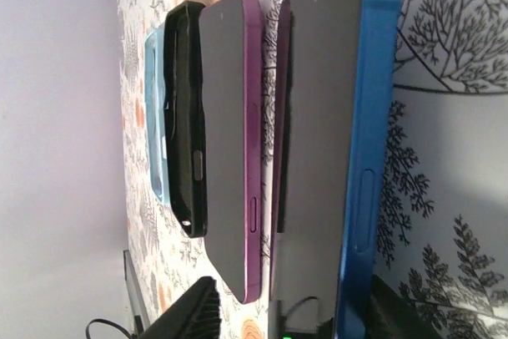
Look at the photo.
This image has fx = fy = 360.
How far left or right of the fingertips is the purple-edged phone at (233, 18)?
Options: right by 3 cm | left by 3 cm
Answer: left by 3 cm
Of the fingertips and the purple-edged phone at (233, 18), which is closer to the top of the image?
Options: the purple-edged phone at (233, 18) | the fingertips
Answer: the purple-edged phone at (233, 18)
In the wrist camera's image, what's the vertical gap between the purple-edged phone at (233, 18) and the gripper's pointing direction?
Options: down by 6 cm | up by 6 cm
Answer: up by 6 cm
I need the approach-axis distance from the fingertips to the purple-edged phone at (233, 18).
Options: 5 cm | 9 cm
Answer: 9 cm
